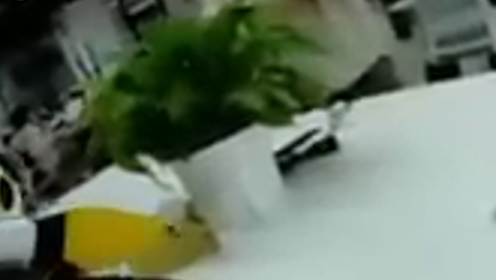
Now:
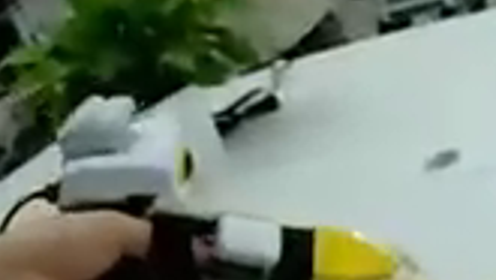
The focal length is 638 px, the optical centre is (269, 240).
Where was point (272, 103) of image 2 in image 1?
[330, 145]
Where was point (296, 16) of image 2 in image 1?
[351, 57]
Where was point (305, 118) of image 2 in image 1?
[362, 162]
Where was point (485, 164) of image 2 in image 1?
out of view
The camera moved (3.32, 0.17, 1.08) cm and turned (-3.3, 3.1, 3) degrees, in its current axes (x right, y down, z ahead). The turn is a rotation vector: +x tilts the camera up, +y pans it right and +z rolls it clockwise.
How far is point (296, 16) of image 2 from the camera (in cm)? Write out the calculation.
Match in image 1: (351, 57)
Lens distortion: too large to triangulate
Estimated depth ≈ 175.5 cm
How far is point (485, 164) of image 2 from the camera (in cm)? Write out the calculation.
Match in image 1: out of view, so can't triangulate
Estimated depth ≈ 57.2 cm
